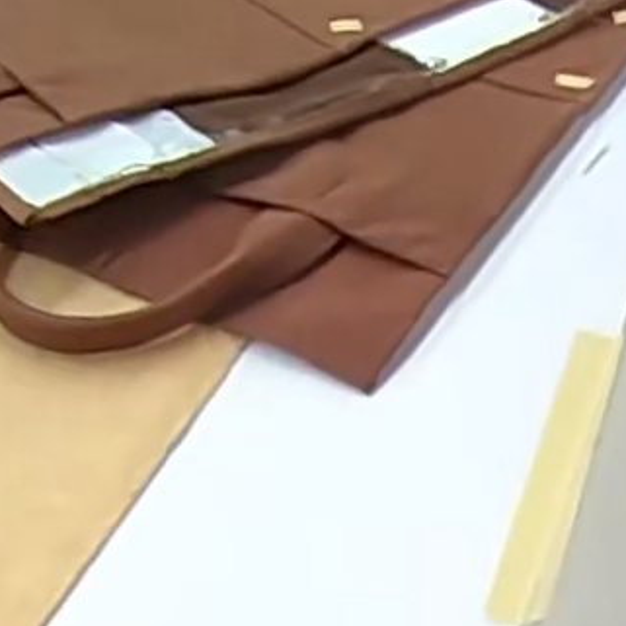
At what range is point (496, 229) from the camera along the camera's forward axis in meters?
0.496

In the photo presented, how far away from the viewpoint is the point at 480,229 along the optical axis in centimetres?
49.5

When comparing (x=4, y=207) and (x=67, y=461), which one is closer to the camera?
(x=67, y=461)

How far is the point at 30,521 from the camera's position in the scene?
39.2 cm

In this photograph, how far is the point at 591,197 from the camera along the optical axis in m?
0.527

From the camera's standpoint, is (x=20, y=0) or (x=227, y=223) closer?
(x=227, y=223)

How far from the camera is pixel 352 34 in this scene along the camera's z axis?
1.959ft

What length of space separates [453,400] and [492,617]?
0.092 meters

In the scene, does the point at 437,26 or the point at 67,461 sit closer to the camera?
the point at 67,461

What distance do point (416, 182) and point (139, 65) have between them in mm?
136

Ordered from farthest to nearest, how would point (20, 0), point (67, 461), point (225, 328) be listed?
point (20, 0)
point (225, 328)
point (67, 461)

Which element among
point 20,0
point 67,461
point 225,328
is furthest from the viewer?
point 20,0

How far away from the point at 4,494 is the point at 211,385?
0.078 m

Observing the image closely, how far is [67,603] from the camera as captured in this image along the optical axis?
361mm

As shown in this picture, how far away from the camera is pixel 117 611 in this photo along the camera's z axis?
0.362 meters

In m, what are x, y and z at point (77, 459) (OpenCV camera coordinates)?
(-0.077, 0.048, 0.411)

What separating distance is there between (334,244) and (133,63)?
0.451ft

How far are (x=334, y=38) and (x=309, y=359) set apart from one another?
21.5 centimetres

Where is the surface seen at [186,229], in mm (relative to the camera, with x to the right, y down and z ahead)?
(-49, -32, 489)

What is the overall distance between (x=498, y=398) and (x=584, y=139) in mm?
166

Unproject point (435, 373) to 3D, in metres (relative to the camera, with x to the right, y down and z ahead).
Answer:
(0.042, 0.021, 0.442)

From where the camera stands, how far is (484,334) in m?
0.458

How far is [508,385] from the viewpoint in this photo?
445 mm
